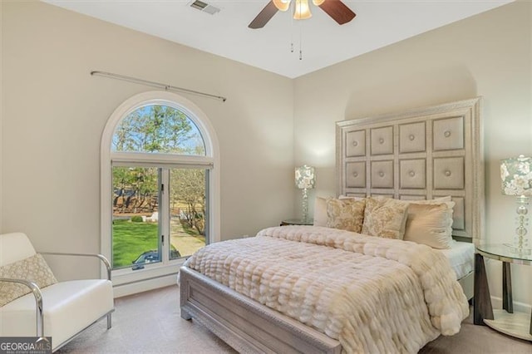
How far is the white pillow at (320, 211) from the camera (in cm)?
380.5
